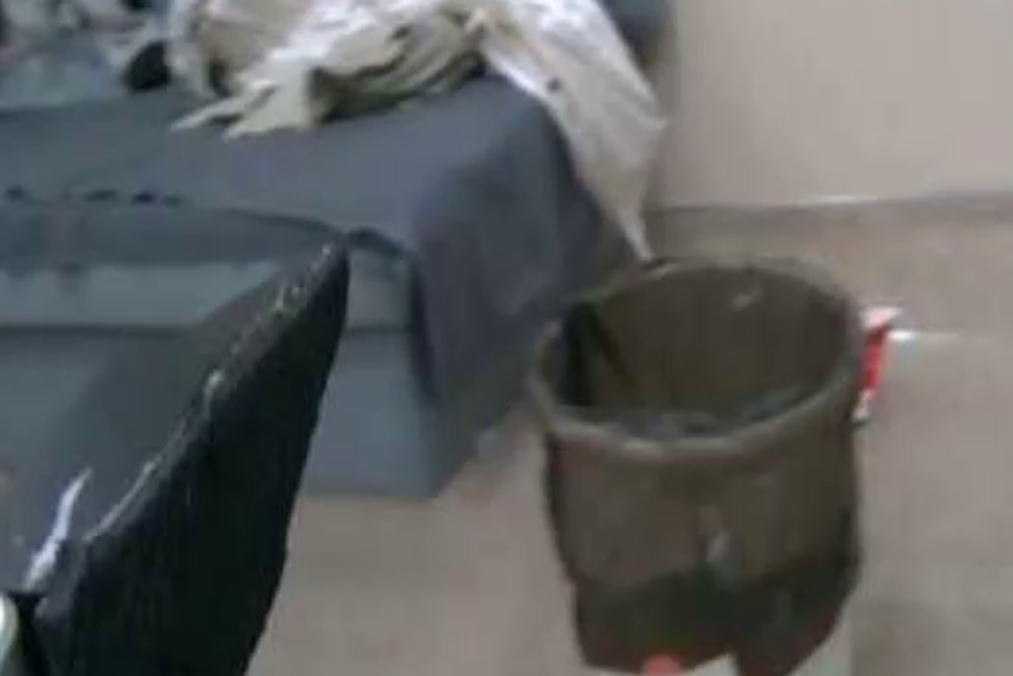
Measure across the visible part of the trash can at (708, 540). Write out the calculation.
Actual size ≈ 20.5 cm
Edges: (555, 540), (858, 540)
Size in the image = 858 - 555 = 303 px
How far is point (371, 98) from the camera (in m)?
1.268
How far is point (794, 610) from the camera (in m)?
0.609
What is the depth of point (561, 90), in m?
1.260
